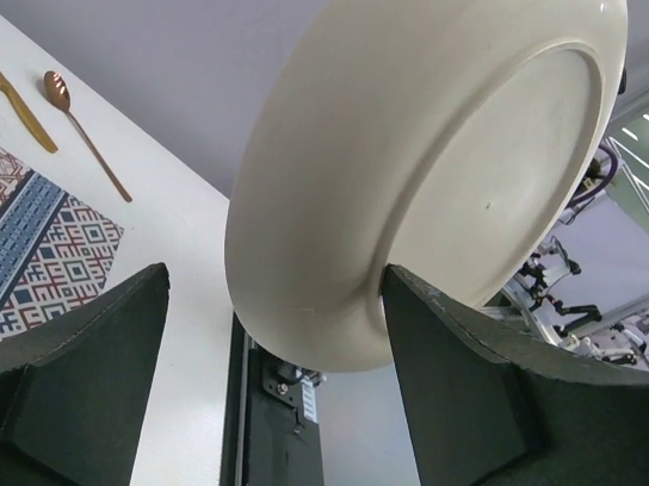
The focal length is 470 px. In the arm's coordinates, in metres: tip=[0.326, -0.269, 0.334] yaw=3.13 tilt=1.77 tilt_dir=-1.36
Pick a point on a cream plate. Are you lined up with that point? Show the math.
Cream plate: pixel (427, 132)
Where the gripper would land, going straight down: (273, 271)
Gap right in the picture ≈ -0.008 m (measured parallel to the ground, though from here the point appears right of the landing spot)
Gap up in the picture ≈ -0.004 m
Picture right, in the arm's axes = (cos(yaw), sin(yaw)) = (cos(3.13), sin(3.13)) = (-1.000, 0.012)
Picture up, in the arm's axes = (-sin(yaw), cos(yaw)) = (-0.012, -1.000)
Move = gap right × picture right + gap up × picture up = -0.008 × (-1.000, 0.012) + (-0.004) × (-0.012, -1.000) = (0.008, 0.004) m
Target = tip + move = (0.326, -0.269) + (0.008, 0.004) = (0.334, -0.265) m
Distance to move = √(0.008² + 0.004²) = 0.009 m
Lined up (within 0.02 m)? 0.009 < 0.02, so yes
